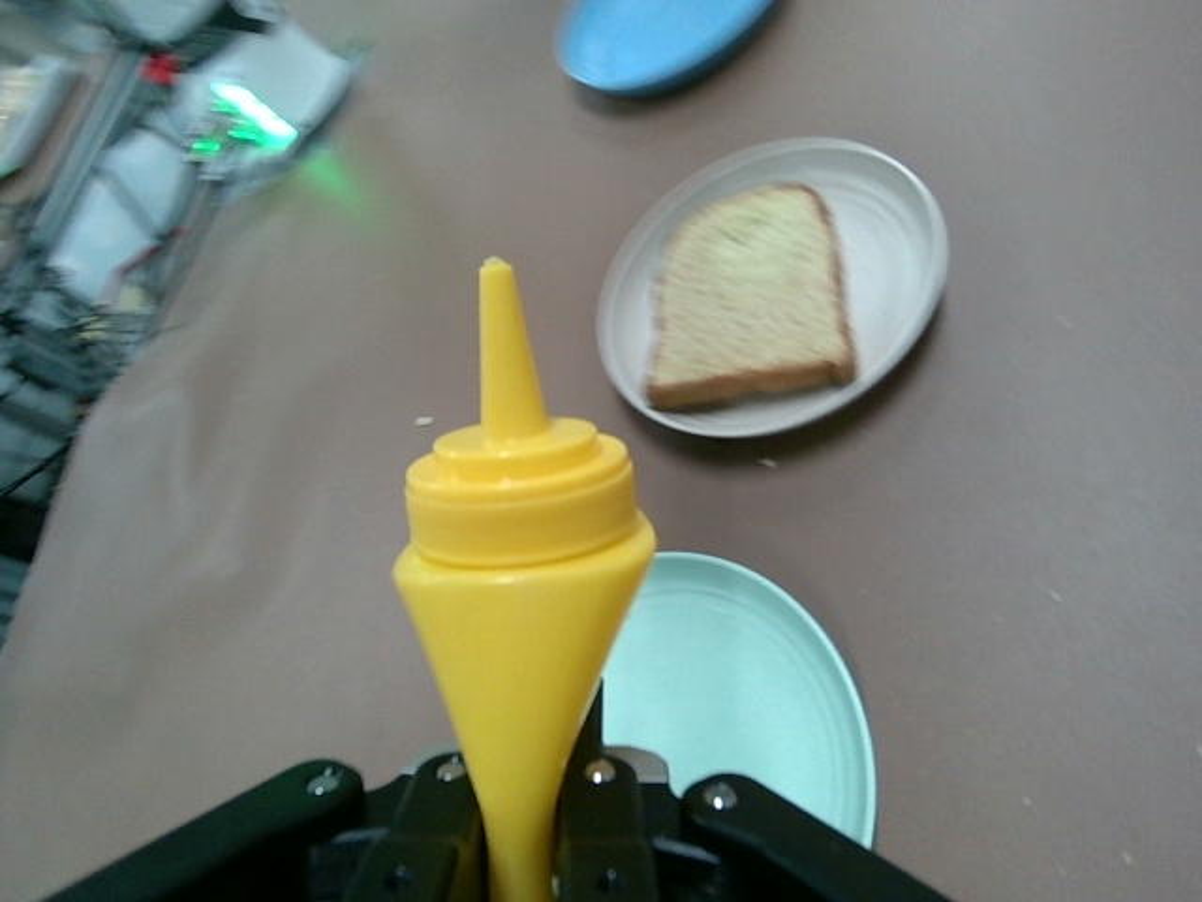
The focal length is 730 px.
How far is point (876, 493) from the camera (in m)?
0.355
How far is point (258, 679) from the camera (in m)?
0.507
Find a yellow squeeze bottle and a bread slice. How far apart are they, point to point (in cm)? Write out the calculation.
Yellow squeeze bottle: pixel (519, 572), depth ≈ 10.0 cm
Bread slice: pixel (748, 290), depth ≈ 41.6 cm
Offset across the image ≈ 14.5 cm
Depth offset = 41.6 - 10.0 = 31.6 cm
Total distance = sqrt(offset across the image^2 + depth offset^2) = sqrt(14.5^2 + 31.6^2) = 34.8 cm
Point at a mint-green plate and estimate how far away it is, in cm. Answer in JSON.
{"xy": [724, 677], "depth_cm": 34.5}
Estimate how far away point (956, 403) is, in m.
0.355
